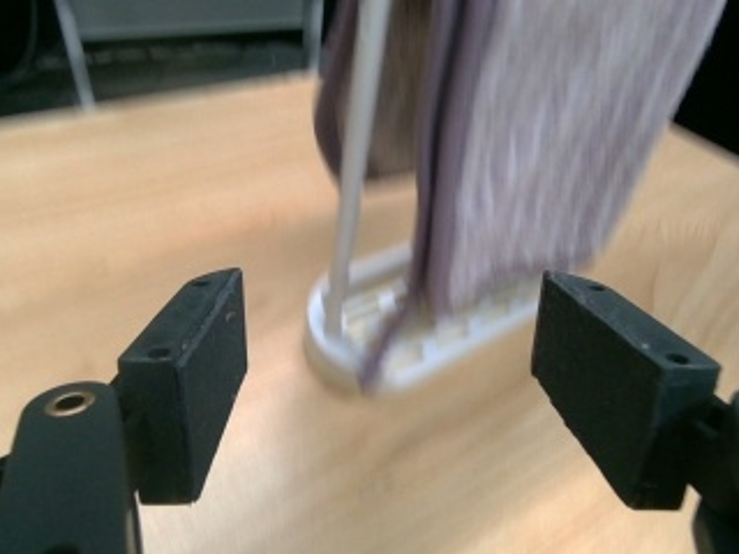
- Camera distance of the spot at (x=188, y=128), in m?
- 0.377 m, roughly.
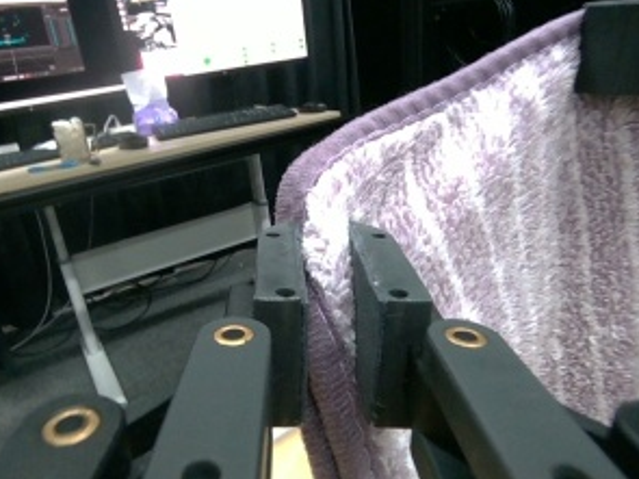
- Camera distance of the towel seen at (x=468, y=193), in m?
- 0.123 m, roughly.
